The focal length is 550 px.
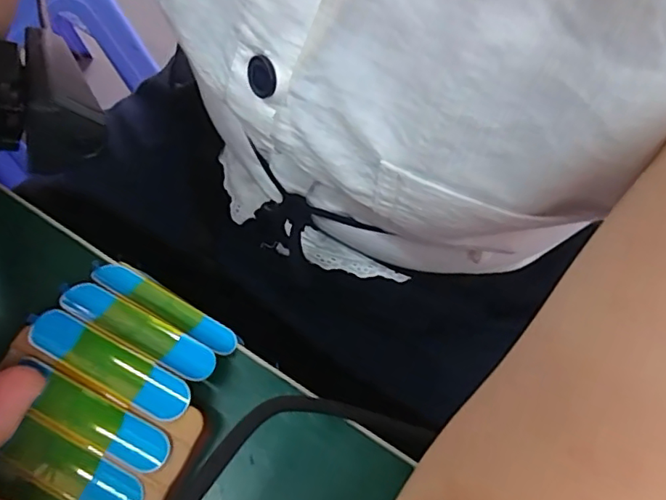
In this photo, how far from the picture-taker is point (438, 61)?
16.7 centimetres

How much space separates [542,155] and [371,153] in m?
0.06

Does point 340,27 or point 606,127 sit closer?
point 606,127

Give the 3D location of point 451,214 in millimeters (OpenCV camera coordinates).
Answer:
(44, -13, 206)

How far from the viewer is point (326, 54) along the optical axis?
0.629ft

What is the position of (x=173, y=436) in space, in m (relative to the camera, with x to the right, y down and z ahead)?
(-0.052, 0.061, 0.181)

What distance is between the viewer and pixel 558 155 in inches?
6.28

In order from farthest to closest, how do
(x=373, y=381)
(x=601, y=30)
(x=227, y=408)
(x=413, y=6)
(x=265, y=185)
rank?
(x=373, y=381) > (x=265, y=185) > (x=227, y=408) > (x=413, y=6) > (x=601, y=30)

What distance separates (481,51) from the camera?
15.5 centimetres

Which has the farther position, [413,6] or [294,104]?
[294,104]

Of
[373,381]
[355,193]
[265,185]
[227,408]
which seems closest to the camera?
[227,408]

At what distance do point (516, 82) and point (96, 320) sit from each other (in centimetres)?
16.0

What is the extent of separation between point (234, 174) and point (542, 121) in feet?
0.92

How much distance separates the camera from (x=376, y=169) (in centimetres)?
20.3

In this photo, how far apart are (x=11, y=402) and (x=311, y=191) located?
0.591 feet

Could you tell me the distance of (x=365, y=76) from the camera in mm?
190

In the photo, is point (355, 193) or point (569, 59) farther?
point (355, 193)

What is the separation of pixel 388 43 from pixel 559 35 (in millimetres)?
60

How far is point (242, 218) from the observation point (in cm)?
40.2

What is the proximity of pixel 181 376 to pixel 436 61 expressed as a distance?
13.1 centimetres

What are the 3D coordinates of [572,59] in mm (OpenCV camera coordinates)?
(60, -48, 139)

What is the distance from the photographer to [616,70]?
0.13 meters

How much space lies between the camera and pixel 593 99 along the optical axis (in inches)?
5.53
